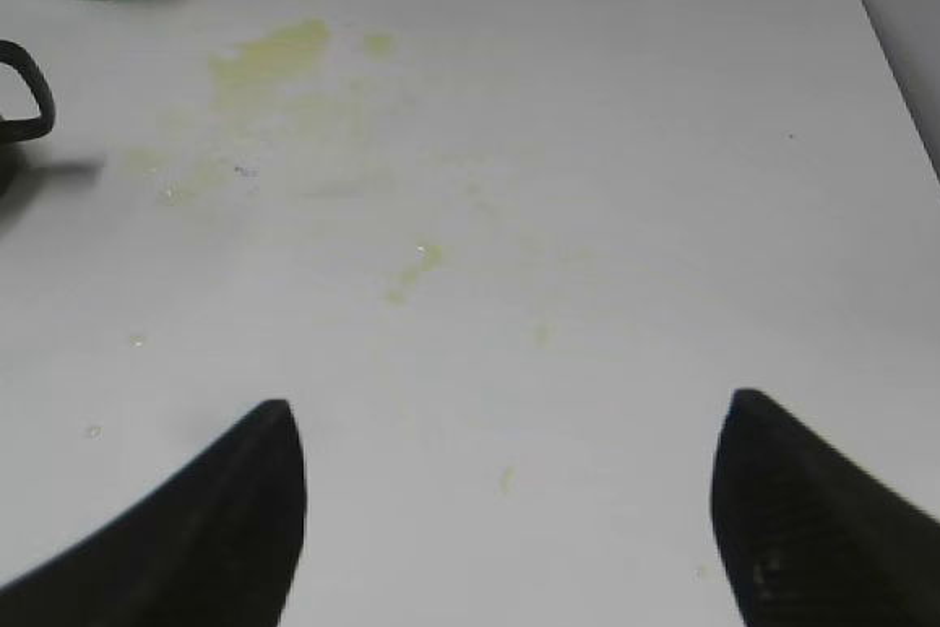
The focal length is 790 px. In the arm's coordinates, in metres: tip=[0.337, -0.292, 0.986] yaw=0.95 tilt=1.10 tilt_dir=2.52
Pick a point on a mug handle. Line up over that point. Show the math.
Mug handle: pixel (12, 54)
Spot straight below the gripper: below the picture
Error right in the picture ≈ -0.231 m
Error up in the picture ≈ 0.271 m
Picture right, in the arm's axes = (cos(yaw), sin(yaw)) = (cos(0.95), sin(0.95)) = (0.582, 0.813)
Picture up, in the arm's axes = (-sin(yaw), cos(yaw)) = (-0.813, 0.582)
Move = error right × picture right + error up × picture up = -0.231 × (0.582, 0.813) + 0.271 × (-0.813, 0.582) = (-0.355, -0.030) m
New position = tip + move = (0.337, -0.292) + (-0.355, -0.030) = (-0.018, -0.322) m
Length of the move = √((-0.355)² + (-0.030)²) = 0.356 m
Already lined up (within 0.02 m)? 0.356 ≥ 0.02, so no
